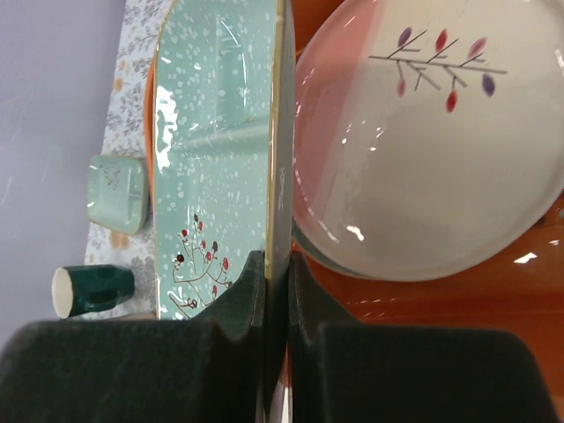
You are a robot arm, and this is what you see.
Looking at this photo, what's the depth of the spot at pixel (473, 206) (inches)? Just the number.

7.8

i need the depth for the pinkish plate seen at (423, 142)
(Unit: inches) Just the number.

8.7

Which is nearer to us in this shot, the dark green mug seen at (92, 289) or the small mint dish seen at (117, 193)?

dark green mug

